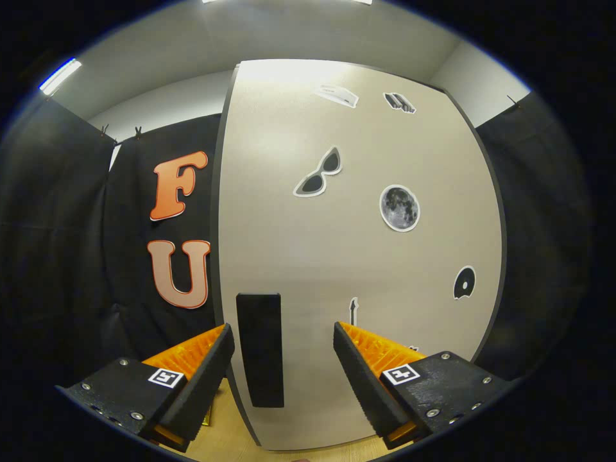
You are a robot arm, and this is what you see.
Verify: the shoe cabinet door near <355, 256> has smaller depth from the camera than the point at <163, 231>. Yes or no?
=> Yes.
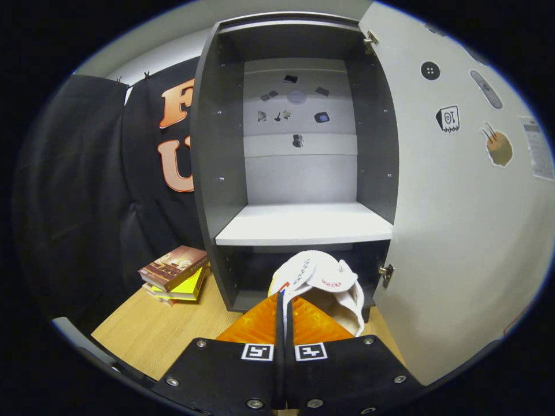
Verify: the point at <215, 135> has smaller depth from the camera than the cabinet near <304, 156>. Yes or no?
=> Yes.
